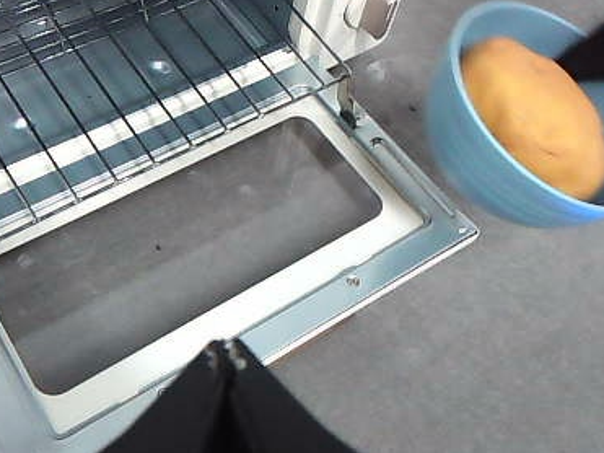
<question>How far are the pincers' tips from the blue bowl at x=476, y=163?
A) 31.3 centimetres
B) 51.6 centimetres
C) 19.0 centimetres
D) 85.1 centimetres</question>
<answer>A) 31.3 centimetres</answer>
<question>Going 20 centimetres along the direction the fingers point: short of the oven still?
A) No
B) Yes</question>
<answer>B) Yes</answer>
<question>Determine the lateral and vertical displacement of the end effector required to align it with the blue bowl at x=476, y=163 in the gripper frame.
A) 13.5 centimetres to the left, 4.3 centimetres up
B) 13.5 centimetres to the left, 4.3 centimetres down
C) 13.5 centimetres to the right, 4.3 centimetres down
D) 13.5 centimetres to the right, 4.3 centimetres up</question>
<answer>C) 13.5 centimetres to the right, 4.3 centimetres down</answer>
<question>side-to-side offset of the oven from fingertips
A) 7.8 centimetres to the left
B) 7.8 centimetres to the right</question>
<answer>A) 7.8 centimetres to the left</answer>
